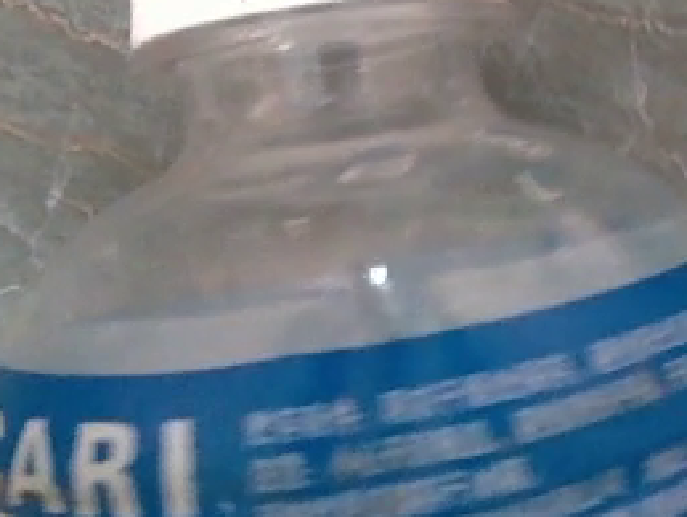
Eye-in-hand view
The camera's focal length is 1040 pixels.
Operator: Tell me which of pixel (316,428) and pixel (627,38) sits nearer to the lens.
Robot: pixel (316,428)
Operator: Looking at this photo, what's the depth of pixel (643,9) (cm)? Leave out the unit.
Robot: 11.4
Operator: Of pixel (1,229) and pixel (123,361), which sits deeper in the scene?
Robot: pixel (1,229)
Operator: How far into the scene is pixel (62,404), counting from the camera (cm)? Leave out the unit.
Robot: 6.8
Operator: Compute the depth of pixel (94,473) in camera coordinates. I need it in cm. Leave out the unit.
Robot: 6.6
